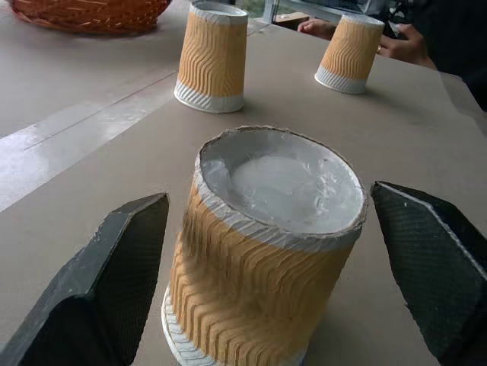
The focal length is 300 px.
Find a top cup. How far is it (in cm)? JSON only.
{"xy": [347, 61], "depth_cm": 36.6}
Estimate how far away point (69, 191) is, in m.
0.178
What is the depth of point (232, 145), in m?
0.103
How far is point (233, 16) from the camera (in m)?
0.243
